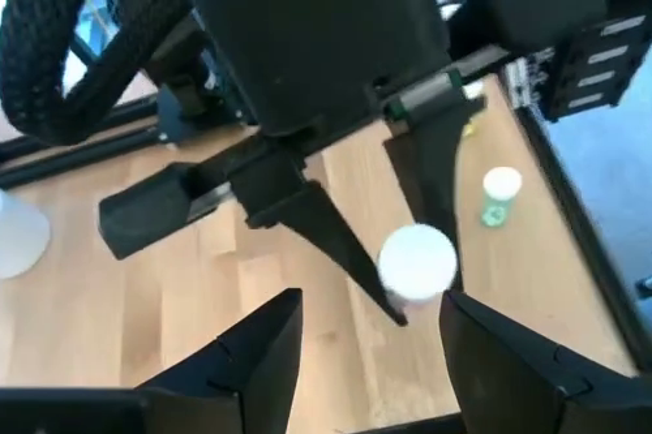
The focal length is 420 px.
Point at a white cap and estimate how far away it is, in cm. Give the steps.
Position in the image: (417, 260)
Edge pixels: (381, 280), (452, 245)
Apparent size = √((452 - 381)² + (280 - 245)²) = 79 px
Physical size ≈ 2.8 cm
Distance from the camera = focal length · physical size / apparent size = 420 · 2.8 / 79 = 14.9 cm
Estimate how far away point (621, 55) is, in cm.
56.1
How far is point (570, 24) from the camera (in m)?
0.137
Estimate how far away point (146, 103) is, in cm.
58.6
